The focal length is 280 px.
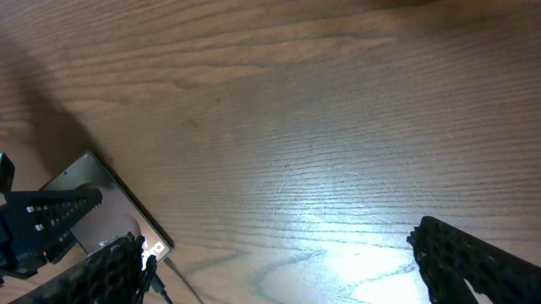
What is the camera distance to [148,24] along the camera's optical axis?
0.28m

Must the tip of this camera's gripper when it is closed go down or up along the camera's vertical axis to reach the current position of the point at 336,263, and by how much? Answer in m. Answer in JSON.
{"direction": "down", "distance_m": 0.074}

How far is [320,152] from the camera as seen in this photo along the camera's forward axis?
0.24 metres

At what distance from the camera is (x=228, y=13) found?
0.813 ft

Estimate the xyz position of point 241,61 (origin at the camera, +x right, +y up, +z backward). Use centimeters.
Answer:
(-2.5, 8.3, -25.3)

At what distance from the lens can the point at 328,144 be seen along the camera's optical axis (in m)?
0.24

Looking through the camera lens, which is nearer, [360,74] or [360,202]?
[360,74]

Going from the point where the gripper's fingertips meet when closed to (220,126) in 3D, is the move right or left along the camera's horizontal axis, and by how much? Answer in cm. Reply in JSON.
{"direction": "left", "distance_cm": 4.7}

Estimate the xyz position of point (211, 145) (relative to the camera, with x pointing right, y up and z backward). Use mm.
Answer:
(-58, 5, -281)

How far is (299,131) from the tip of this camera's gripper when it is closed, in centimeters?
16.4

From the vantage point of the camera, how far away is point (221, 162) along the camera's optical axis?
28.1 centimetres

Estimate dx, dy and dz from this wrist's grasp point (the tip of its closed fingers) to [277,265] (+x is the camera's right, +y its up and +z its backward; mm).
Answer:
(10, -85, -189)

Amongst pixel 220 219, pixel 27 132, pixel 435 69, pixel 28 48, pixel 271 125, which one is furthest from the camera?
pixel 27 132

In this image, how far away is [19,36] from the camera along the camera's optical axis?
34.4 centimetres

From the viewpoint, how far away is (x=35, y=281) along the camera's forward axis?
0.44 m

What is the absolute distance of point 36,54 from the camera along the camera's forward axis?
0.34m

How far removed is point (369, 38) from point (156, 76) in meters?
0.21

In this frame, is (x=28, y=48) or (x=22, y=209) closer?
(x=22, y=209)

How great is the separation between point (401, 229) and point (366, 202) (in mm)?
36

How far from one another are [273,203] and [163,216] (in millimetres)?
141

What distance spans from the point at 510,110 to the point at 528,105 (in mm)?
10

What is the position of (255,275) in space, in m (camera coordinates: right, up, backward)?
(-0.013, -0.135, -0.296)

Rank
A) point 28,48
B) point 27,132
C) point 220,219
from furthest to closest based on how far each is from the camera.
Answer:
point 27,132 > point 28,48 > point 220,219

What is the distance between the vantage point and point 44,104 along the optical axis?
0.35 meters

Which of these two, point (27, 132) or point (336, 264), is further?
point (27, 132)

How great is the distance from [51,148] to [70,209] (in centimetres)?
12.5

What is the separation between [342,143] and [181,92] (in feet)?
0.55
